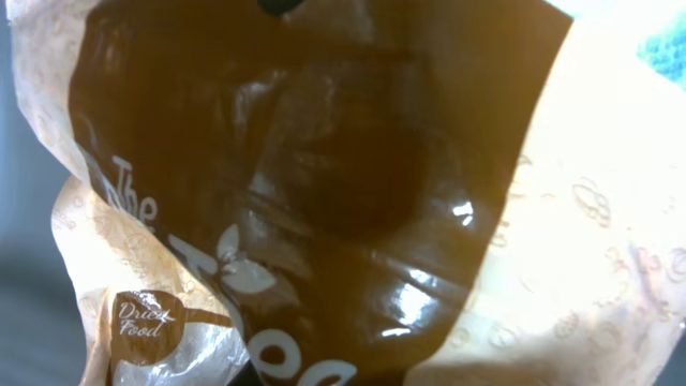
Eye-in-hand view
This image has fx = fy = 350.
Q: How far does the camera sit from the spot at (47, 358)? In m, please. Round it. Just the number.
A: 0.13
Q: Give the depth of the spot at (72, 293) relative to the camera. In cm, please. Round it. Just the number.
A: 12
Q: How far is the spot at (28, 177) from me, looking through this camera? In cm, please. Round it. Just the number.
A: 10
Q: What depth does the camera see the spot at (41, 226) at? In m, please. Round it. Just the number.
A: 0.11
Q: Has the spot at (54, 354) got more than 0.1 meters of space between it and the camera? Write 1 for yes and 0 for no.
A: 1
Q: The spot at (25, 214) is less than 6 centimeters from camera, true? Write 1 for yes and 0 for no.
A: 0
